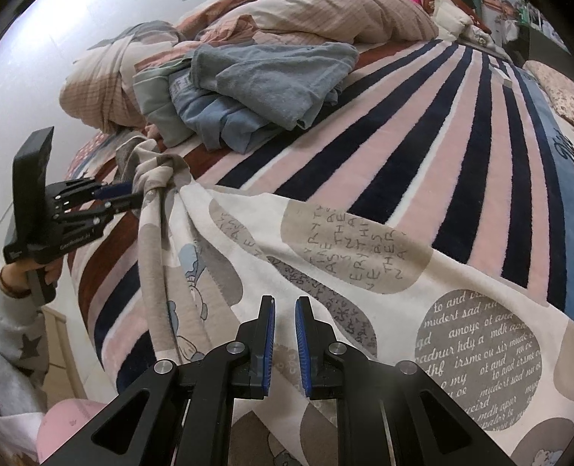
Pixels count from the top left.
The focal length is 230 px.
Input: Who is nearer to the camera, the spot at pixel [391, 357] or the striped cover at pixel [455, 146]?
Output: The spot at pixel [391, 357]
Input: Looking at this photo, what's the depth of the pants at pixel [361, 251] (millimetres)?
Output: 152 millimetres
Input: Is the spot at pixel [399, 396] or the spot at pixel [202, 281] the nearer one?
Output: The spot at pixel [399, 396]
